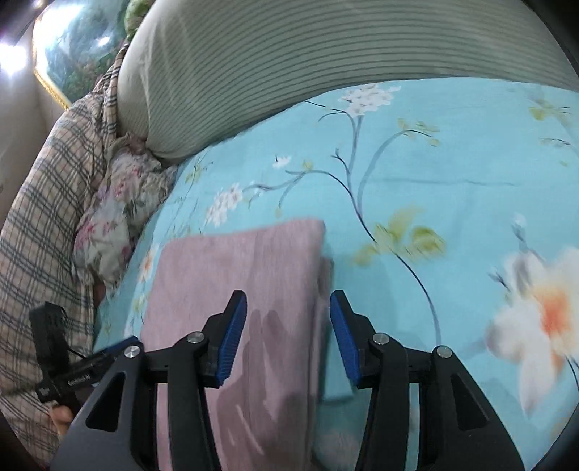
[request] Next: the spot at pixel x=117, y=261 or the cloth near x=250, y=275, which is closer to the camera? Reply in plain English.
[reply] Weighing the spot at pixel x=117, y=261 against the cloth near x=250, y=275 for camera distance, the nearer is the cloth near x=250, y=275.
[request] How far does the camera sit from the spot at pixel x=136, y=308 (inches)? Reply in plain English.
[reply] The estimated depth of the spot at pixel x=136, y=308 from the camera is 13.2 in.
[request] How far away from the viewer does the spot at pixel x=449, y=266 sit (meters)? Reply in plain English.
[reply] From the lens, the spot at pixel x=449, y=266 is about 0.126 m away.
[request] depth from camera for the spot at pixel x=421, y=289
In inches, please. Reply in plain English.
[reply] Looking through the camera, the spot at pixel x=421, y=289 is about 5.2 in away.
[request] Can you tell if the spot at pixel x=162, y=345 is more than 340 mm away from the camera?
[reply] nope
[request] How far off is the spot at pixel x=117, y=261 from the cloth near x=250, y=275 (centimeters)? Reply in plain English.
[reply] Between the cloth near x=250, y=275 and the spot at pixel x=117, y=261, the distance is 53.2 cm.
